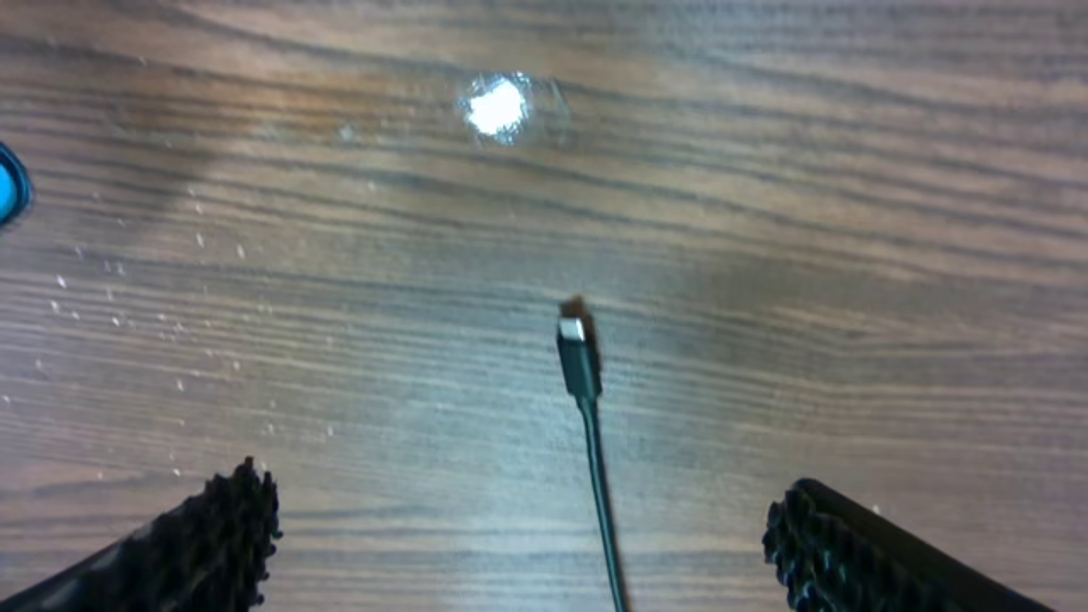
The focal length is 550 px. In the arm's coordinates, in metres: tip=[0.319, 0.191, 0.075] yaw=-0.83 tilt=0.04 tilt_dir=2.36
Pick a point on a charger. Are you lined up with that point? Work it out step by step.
Charger: at (580, 361)
Going straight down, the gripper lands at: (551, 304)
Gap right in the image ≈ 0.009 m
Gap up in the image ≈ -0.017 m
Image right, in the arm's axes = (cos(yaw), sin(yaw)) = (cos(-0.83), sin(-0.83)) = (0.675, -0.738)
Image up, in the arm's axes = (-sin(yaw), cos(yaw)) = (0.738, 0.675)
Move = gap right · image right + gap up · image up = 0.009 · (0.675, -0.738) + (-0.017) · (0.738, 0.675) = (-0.006, -0.018) m
Target = tip + move = (0.319, 0.191) + (-0.006, -0.018) = (0.313, 0.173) m
Length of the move = √((-0.006)² + (-0.018)²) = 0.019 m
Lined up (within 0.02 m)? 0.019 < 0.02, so yes
